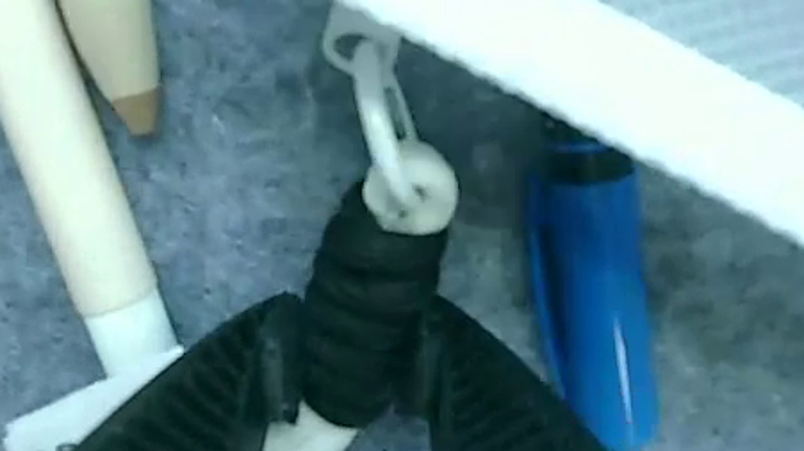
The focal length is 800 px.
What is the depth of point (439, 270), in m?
0.108
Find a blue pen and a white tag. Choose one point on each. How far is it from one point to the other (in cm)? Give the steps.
Blue pen: pixel (585, 220), depth ~ 10.3 cm
White tag: pixel (41, 435), depth ~ 11.8 cm
Gap across the image ~ 8.3 cm
Depth gap = 11.8 - 10.3 = 1.5 cm
Straight-line distance = sqrt(gap across the image**2 + depth gap**2) = sqrt(8.3**2 + 1.5**2) = 8.4 cm
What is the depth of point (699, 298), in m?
0.114
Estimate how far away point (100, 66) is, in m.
0.107
